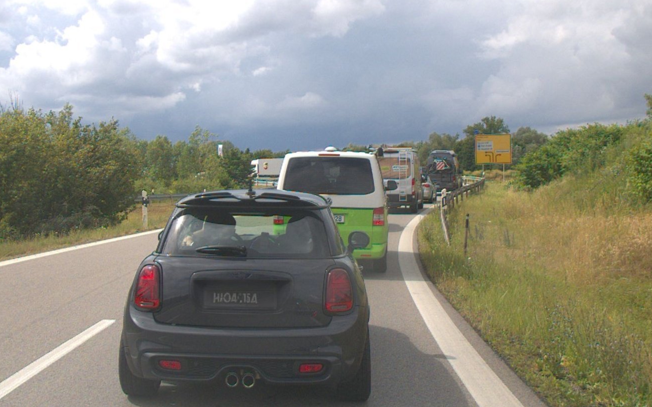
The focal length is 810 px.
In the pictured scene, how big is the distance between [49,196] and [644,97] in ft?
206

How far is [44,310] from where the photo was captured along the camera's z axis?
910 centimetres

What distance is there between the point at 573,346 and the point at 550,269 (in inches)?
298

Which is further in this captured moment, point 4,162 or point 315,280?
point 4,162

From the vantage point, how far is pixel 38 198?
29553 mm

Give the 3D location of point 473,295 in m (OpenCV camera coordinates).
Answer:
(1.94, 1.15, 10.81)

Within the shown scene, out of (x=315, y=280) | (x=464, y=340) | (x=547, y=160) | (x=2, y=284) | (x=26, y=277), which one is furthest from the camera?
(x=547, y=160)

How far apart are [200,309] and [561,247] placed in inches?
493

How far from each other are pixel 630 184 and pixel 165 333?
2382 cm

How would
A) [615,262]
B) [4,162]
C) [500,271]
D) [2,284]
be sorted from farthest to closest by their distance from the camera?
[4,162], [615,262], [500,271], [2,284]

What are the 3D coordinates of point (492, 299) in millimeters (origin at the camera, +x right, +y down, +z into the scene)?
(2028, 1105, 10007)

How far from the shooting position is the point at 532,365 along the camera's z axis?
277 inches

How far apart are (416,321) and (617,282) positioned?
5228mm

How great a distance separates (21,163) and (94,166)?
531 cm

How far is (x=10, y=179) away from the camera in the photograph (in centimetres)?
2751

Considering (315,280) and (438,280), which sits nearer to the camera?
(315,280)

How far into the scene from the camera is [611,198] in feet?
89.8

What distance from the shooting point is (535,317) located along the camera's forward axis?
8671 mm

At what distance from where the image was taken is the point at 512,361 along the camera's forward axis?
7225mm

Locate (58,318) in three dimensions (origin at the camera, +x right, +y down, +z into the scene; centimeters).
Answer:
(-288, 119, 856)

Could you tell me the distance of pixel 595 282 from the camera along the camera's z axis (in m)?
13.5

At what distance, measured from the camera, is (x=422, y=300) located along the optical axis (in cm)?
1040

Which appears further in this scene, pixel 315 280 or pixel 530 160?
pixel 530 160
